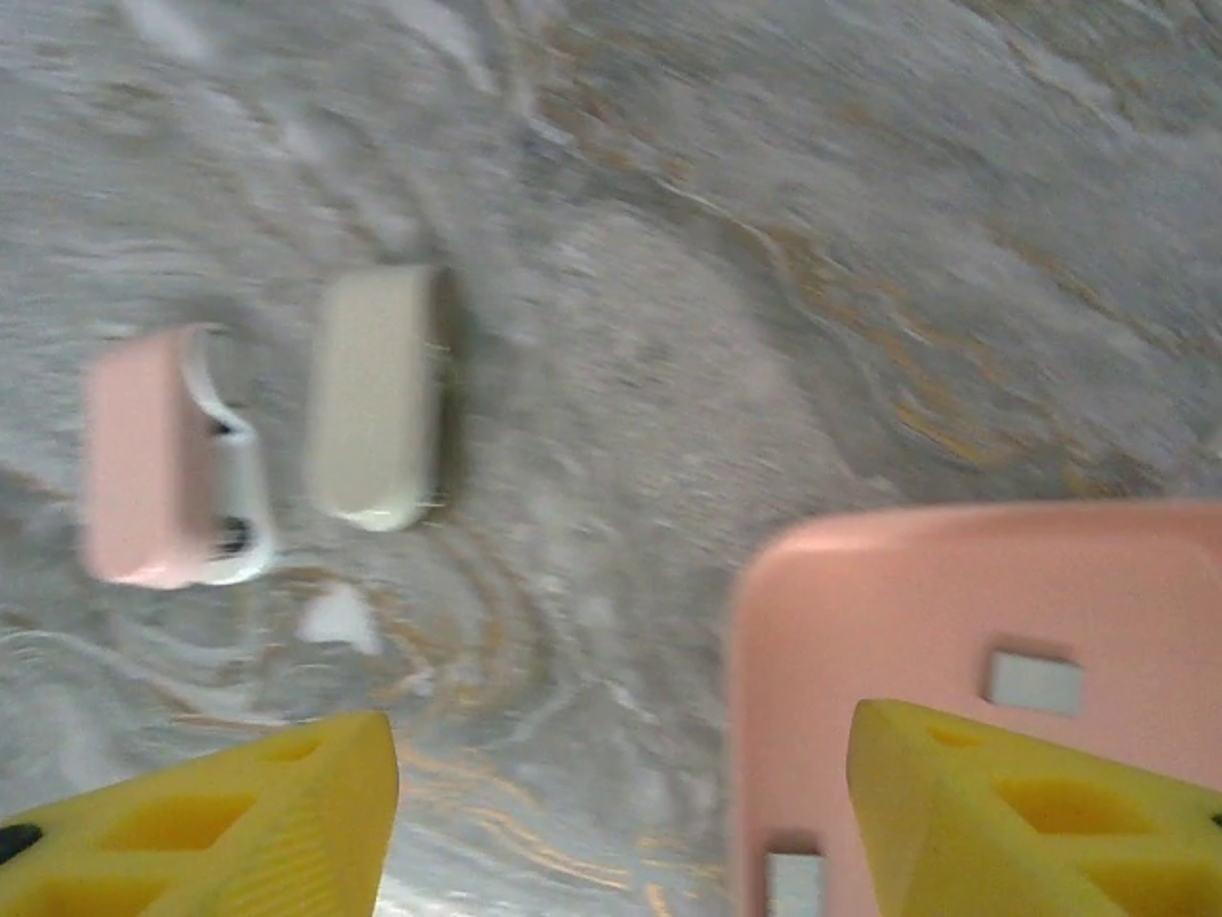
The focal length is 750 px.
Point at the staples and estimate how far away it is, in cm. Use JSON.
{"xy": [1033, 681], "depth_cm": 17.5}
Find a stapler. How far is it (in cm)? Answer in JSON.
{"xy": [163, 459], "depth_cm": 16.6}
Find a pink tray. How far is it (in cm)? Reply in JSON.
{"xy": [993, 593], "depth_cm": 18.2}
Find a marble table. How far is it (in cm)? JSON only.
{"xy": [764, 230], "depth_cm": 19.5}
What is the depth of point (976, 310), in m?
0.19
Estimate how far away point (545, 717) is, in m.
0.19
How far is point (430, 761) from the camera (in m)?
0.19
